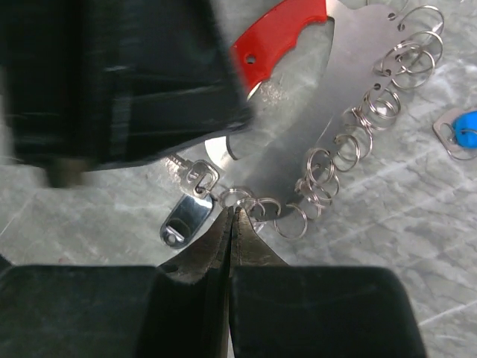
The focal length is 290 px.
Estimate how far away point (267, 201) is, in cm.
19.6
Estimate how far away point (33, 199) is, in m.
0.213
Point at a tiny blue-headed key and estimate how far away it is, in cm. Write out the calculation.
Pixel: (464, 126)
Edges: (465, 113), (465, 147)
Size in pixels = 147 − 113 = 34 px
Physical size ≈ 2.0 cm
Depth = focal length × physical size / size in pixels = 290 × 2.0 / 34 = 17.1 cm
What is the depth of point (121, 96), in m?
0.082
